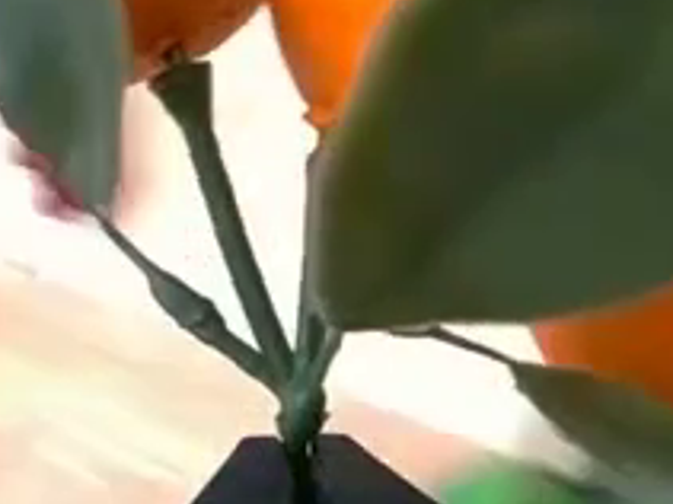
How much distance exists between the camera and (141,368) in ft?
1.720

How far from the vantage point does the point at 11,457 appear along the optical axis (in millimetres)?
564

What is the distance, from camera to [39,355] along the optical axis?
572 mm

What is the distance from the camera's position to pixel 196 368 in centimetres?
50.5

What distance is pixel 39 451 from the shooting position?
552mm

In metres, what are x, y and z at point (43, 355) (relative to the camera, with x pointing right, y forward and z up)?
(-0.168, 0.570, -0.059)

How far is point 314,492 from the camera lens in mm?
91

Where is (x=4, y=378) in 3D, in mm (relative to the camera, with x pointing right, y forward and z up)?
(-196, 585, -74)

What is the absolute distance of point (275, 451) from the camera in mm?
99

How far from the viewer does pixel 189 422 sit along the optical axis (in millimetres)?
497

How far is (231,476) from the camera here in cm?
9.2
